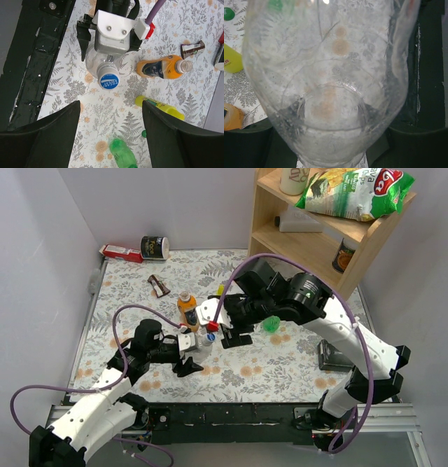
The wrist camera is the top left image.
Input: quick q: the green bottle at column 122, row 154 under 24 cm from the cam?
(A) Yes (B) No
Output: (B)
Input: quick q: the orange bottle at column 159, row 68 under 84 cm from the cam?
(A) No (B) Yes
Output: (B)
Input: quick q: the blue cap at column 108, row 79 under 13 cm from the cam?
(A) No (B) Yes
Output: (A)
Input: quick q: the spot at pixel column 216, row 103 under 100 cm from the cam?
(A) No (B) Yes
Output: (B)
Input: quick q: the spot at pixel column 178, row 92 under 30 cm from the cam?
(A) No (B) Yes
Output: (A)
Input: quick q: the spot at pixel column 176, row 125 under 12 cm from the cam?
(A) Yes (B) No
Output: (A)
